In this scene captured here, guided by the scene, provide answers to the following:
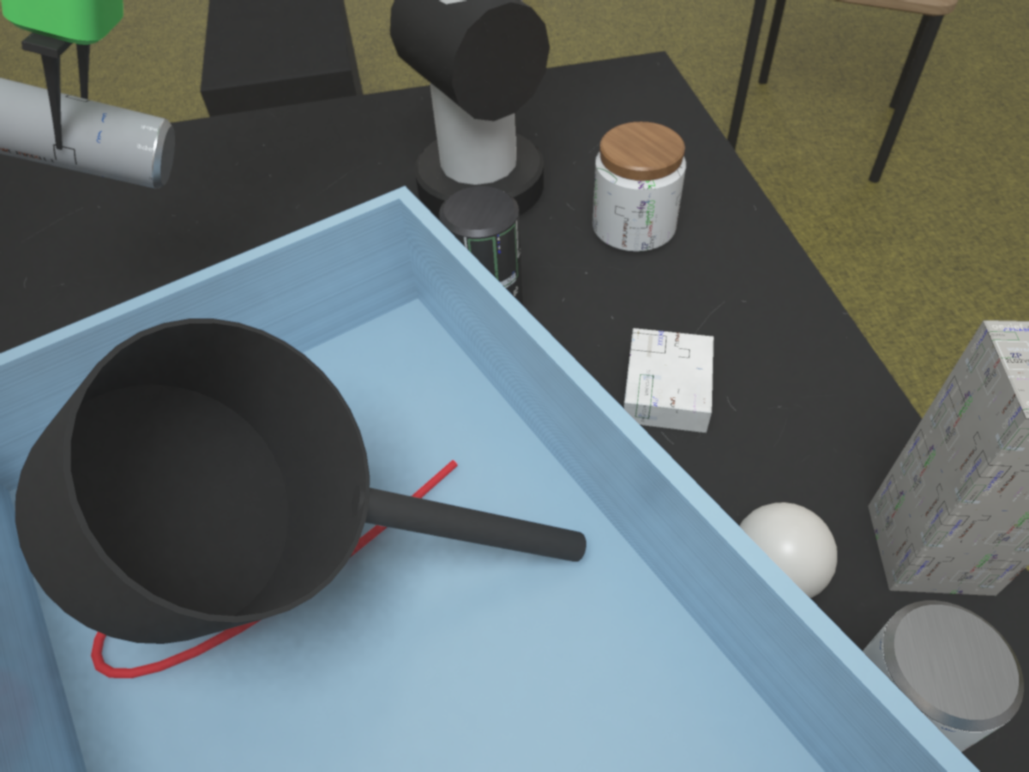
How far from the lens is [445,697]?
0.497 metres

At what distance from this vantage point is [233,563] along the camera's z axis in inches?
19.16

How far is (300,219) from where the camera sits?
826mm

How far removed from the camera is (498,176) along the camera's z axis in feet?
2.613

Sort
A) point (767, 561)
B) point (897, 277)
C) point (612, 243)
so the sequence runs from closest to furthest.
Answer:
1. point (767, 561)
2. point (612, 243)
3. point (897, 277)

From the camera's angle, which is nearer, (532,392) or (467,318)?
(532,392)

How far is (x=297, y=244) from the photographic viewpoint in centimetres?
61.8

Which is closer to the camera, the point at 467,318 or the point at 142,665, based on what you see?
the point at 142,665

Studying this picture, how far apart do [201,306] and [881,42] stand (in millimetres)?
2554

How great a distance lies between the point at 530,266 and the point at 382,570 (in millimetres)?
347

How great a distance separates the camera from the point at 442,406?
651 mm

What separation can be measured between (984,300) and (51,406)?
1810mm

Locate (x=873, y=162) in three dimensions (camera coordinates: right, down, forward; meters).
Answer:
(0.962, -0.599, 2.047)

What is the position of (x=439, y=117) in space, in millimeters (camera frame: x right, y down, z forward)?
(-74, -265, 755)

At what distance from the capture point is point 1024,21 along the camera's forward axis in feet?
8.215

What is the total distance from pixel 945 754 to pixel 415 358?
48.1 centimetres

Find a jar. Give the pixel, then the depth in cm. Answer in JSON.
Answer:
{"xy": [638, 186], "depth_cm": 70.7}

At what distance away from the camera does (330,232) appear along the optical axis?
0.629m
